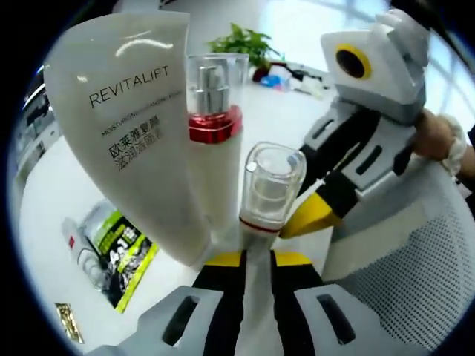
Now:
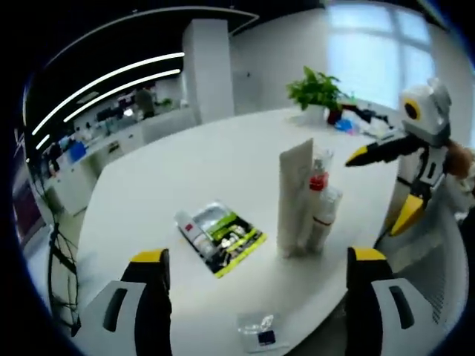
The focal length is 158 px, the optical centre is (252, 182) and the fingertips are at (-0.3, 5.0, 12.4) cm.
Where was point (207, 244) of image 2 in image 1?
[91, 265]
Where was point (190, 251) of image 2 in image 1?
[83, 276]
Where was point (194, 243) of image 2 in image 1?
[79, 265]
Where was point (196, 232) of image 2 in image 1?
[78, 248]
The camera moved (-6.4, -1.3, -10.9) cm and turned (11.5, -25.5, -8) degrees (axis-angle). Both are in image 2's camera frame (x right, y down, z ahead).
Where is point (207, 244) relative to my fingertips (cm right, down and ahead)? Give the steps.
Same point in image 1: (91, 265)
Lens distortion: too large to triangulate
Depth ≈ 24.1 cm
Right of the camera ≈ -7.5 cm
Down from the camera ≈ 10.3 cm
From the fingertips = (right, down, depth) - fingertips = (-7.5, 10.3, 24.1) - (-0.3, 5.0, 12.4) = (-7.2, 5.3, 11.7) cm
If I closed now, would that point be between the fingertips? no
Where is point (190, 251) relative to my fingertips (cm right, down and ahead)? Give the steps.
Same point in image 1: (83, 276)
Lens distortion: too large to triangulate
Depth ≈ 25.6 cm
Right of the camera ≈ -11.5 cm
Down from the camera ≈ 12.6 cm
From the fingertips = (right, down, depth) - fingertips = (-11.5, 12.6, 25.6) - (-0.3, 5.0, 12.4) = (-11.2, 7.6, 13.2) cm
If I closed now, would that point be between the fingertips? no
